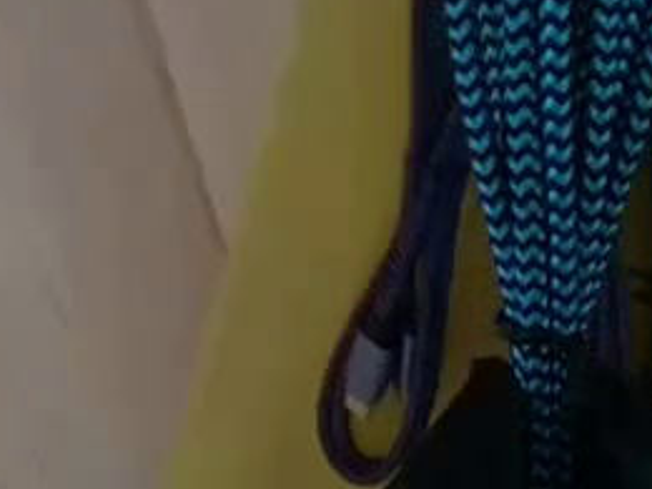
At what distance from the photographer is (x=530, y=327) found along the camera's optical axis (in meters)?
0.093

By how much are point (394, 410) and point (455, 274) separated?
3.9 centimetres

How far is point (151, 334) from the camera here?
0.749 feet

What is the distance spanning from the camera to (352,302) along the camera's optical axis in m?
0.210

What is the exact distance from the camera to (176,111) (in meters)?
0.214

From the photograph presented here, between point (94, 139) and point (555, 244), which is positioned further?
point (94, 139)

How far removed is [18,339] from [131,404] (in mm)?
35

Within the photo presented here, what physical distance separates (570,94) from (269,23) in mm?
125

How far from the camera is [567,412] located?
88 millimetres

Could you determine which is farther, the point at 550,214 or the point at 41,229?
the point at 41,229

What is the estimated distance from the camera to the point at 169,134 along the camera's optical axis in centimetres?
21.5

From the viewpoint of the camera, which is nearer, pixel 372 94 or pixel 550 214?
pixel 550 214

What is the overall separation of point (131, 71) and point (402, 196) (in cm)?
7.5

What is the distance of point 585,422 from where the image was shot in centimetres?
8.3

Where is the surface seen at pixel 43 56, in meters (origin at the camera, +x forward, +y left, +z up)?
(0.220, 0.069, 0.047)

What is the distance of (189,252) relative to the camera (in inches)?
8.68

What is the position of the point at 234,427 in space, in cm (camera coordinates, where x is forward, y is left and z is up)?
(22.8, 2.4, -5.0)
